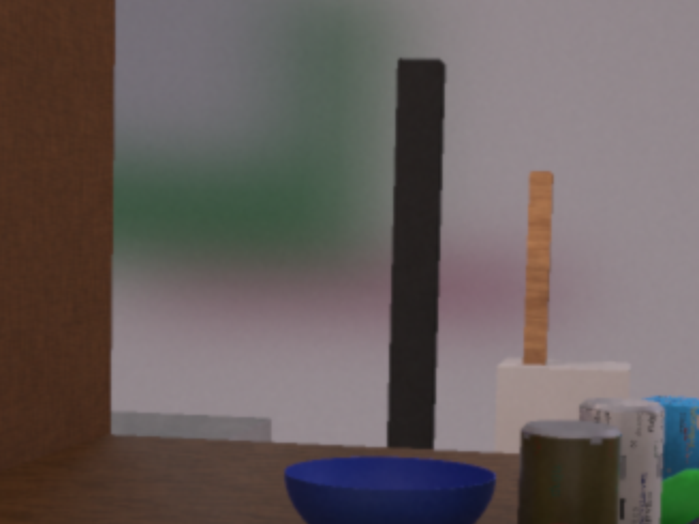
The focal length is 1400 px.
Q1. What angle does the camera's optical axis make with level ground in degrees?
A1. about 0°

